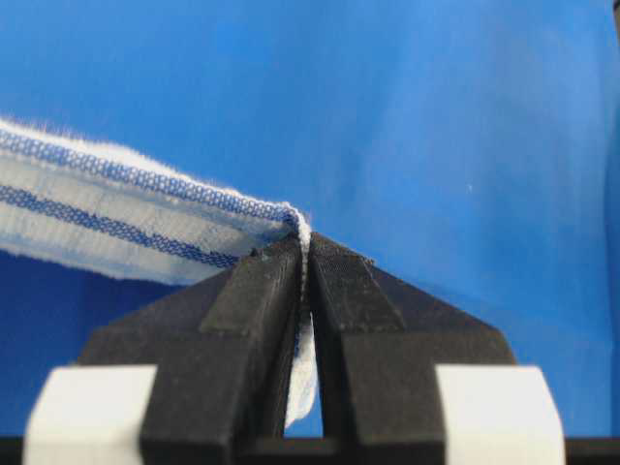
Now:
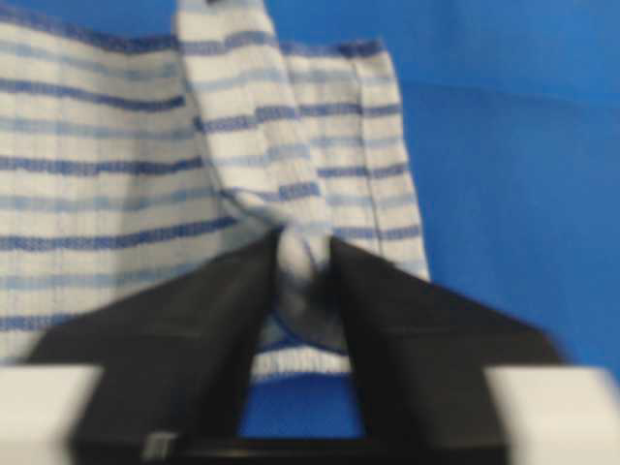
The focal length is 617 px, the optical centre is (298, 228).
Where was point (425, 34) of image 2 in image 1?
[345, 188]
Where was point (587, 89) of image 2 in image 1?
[475, 275]
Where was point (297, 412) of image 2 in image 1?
out of view
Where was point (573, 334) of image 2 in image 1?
out of view
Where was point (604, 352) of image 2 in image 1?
out of view
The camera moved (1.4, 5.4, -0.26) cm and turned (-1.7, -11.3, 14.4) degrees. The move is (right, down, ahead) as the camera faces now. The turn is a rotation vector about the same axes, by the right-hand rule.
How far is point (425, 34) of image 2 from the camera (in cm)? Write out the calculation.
In image 1: (345, 188)
Lens distortion: small
Without the rotation = (345, 188) rotated by (1.7, 11.3, -14.4) degrees = (455, 142)
Shift in y = 142 - 34 = 108 px
Pixels from centre = 142 - 228 = -86 px
Depth = (focal length × move down - pixels from centre × move ahead) / shift = (617 × 5.4 - (-86) × (-0.26)) / 108 = (3331.8 - 22.36) / 108 = 3309.44 / 108 = 30.6 cm
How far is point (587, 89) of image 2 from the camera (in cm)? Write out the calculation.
In image 1: (475, 275)
Lens distortion: small
Without the rotation = (475, 275) rotated by (1.7, 11.3, -14.4) degrees = (620, 195)
Shift in y = 195 - 89 = 106 px
Pixels from centre = 195 - 228 = -33 px
Depth = (focal length × move down - pixels from centre × move ahead) / shift = (617 × 5.4 - (-33) × (-0.26)) / 106 = (3331.8 - 8.58) / 106 = 3323.22 / 106 = 31.4 cm
